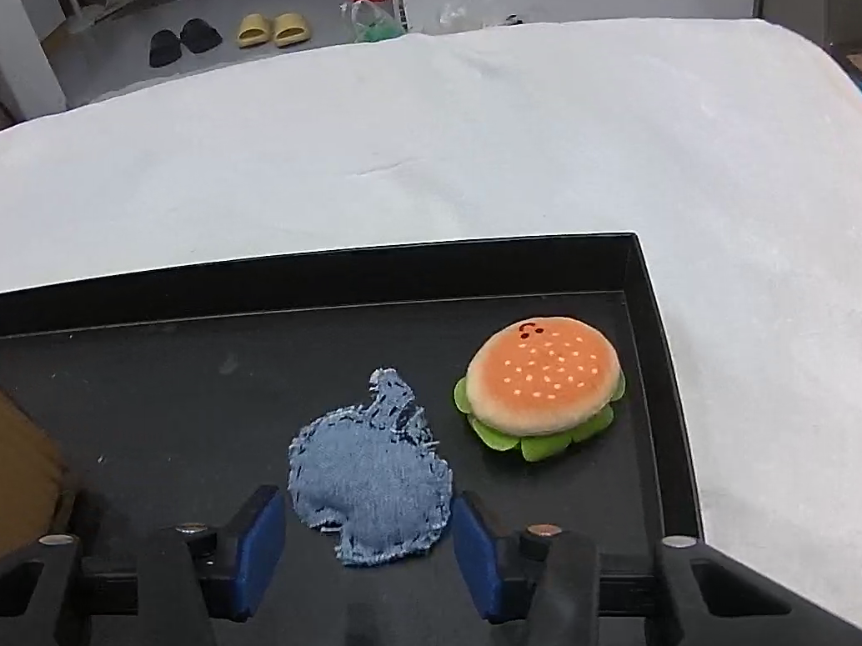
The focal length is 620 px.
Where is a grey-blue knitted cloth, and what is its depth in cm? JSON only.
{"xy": [368, 478], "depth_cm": 22.0}
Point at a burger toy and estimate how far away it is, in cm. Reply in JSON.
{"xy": [540, 387], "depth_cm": 21.7}
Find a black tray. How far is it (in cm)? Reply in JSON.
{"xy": [174, 387], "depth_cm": 29.1}
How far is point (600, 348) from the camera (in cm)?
22.3
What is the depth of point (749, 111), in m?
0.360
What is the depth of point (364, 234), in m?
0.354
